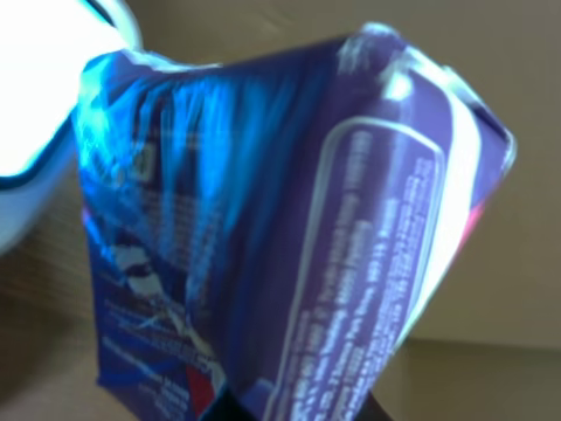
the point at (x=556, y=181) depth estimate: 29.5 centimeters
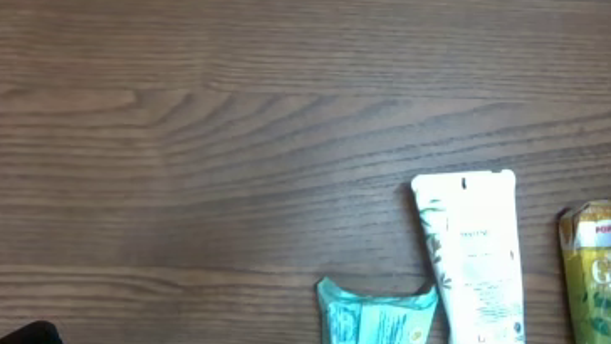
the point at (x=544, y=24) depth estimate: 39.8 centimeters
